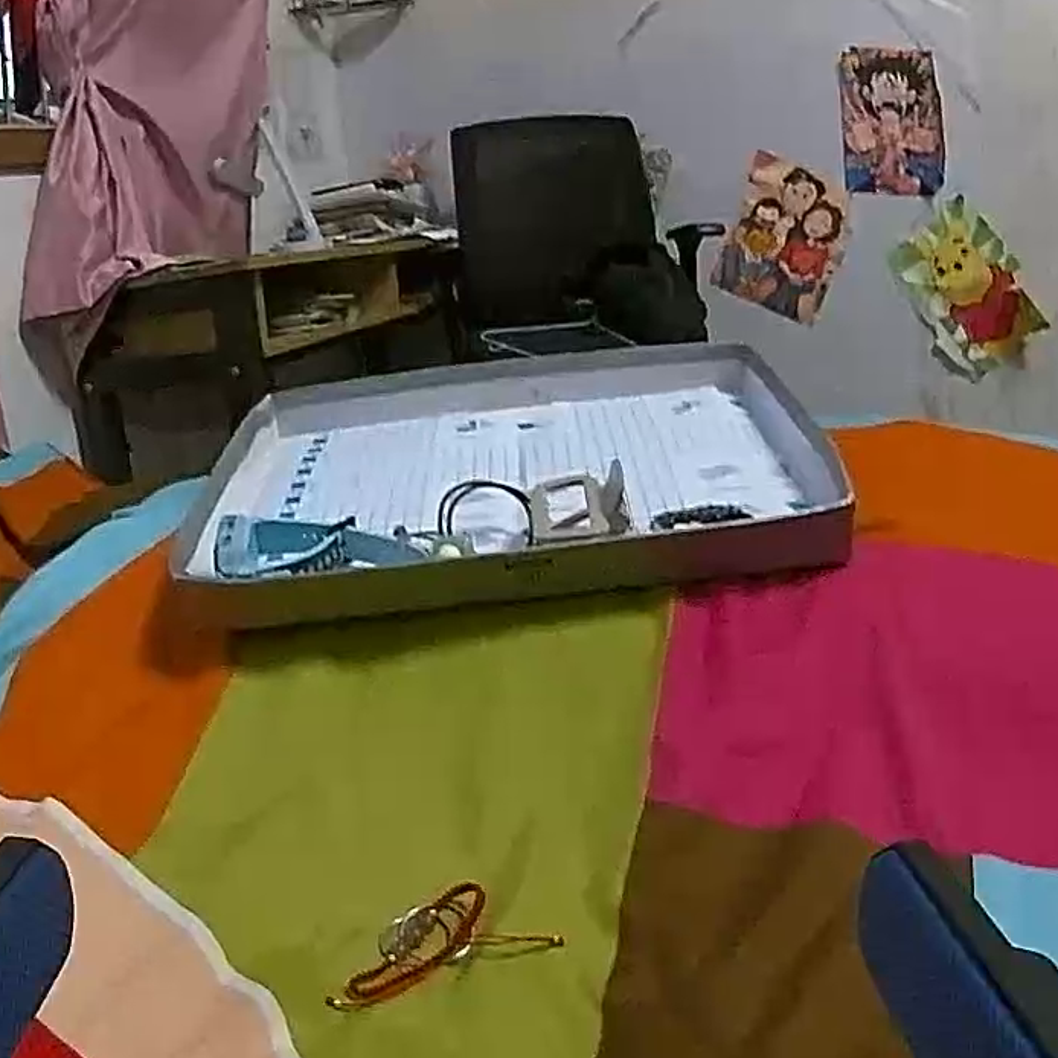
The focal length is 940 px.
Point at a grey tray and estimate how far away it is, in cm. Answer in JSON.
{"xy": [810, 537], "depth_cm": 42.5}
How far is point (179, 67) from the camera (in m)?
1.58
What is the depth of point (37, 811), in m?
0.39
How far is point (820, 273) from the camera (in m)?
2.04
